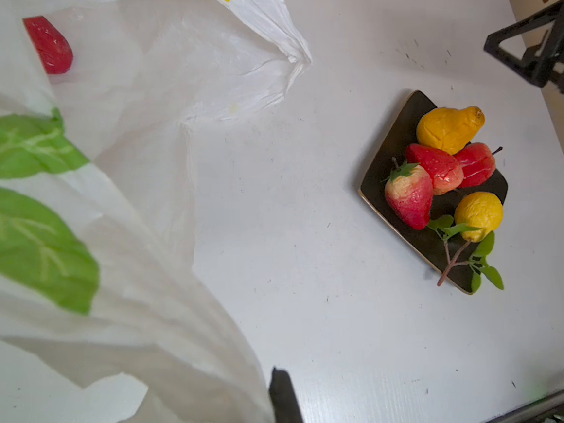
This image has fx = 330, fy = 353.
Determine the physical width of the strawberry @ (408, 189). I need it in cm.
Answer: Approximately 5.6 cm.
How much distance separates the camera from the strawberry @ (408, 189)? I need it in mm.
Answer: Approximately 381 mm.
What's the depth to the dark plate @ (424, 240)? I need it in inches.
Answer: Approximately 16.2 in.
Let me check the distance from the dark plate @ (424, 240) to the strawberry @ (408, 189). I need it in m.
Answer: Approximately 0.073 m.
